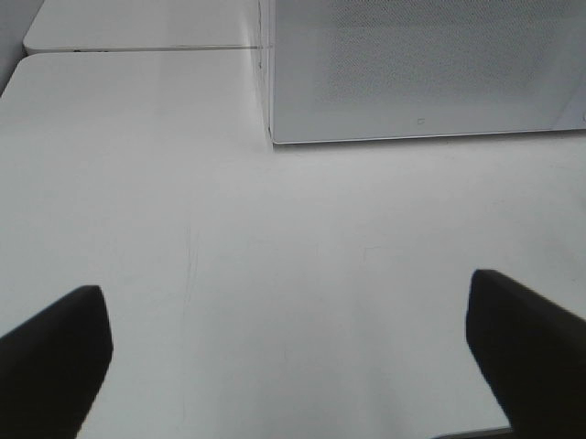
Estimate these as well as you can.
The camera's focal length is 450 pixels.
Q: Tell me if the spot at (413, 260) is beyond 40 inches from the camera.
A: No.
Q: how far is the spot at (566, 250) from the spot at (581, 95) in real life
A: 8 inches
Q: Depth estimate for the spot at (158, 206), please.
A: Roughly 19 inches from the viewpoint.
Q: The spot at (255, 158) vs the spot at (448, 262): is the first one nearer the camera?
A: No.
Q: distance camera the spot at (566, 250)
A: Depth: 18 inches.
